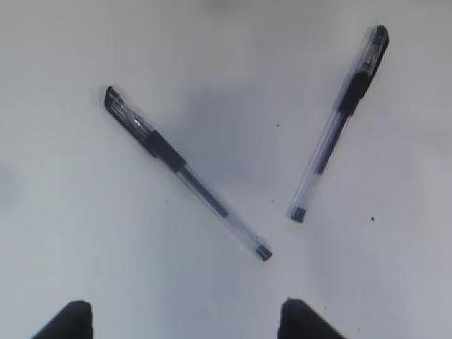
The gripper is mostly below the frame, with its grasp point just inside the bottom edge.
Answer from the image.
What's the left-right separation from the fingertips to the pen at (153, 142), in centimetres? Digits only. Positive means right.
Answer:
-1.9
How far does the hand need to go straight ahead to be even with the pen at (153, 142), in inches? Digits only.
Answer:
7.6
